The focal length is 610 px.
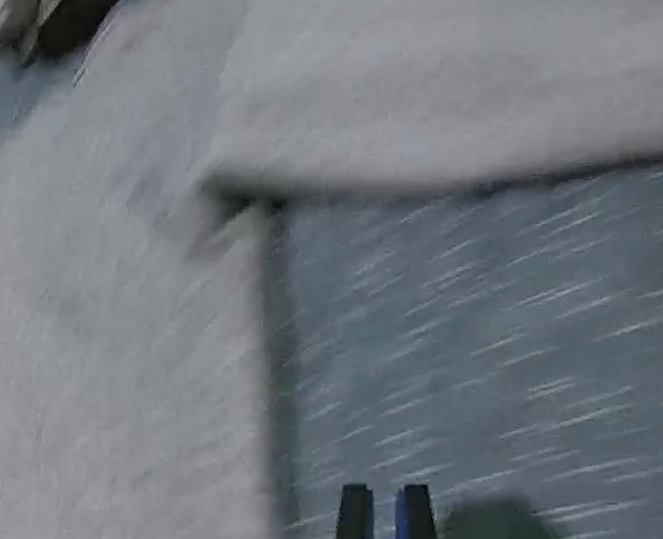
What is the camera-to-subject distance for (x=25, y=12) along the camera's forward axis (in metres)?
0.478

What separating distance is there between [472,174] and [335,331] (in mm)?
54

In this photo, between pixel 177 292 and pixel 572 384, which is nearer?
pixel 572 384

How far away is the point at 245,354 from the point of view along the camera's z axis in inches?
6.63

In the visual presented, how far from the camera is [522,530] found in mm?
105

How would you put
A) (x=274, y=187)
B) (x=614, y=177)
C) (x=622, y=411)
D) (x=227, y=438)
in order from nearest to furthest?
(x=622, y=411)
(x=614, y=177)
(x=227, y=438)
(x=274, y=187)

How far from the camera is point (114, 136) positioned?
0.901 ft

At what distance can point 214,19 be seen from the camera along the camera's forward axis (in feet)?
0.908

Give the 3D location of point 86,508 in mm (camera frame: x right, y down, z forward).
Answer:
(-83, 76, 176)

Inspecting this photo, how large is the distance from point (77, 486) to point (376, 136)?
150 millimetres

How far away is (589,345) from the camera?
11.6 cm

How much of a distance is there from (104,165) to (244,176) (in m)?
0.105

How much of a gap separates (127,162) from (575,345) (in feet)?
0.680

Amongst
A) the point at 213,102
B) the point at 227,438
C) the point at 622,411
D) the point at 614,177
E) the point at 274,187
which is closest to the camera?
the point at 622,411

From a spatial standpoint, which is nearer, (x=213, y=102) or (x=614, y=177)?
(x=614, y=177)

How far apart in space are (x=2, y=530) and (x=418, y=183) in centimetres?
20.5

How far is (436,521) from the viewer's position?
0.381 ft

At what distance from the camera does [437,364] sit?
0.134 metres

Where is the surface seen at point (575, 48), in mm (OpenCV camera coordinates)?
(68, -65, 154)

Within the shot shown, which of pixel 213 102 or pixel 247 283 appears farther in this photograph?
pixel 213 102

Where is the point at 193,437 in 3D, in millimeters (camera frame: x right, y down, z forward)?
(-40, 47, 164)

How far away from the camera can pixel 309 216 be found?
0.592 ft

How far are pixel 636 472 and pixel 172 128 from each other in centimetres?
21.7
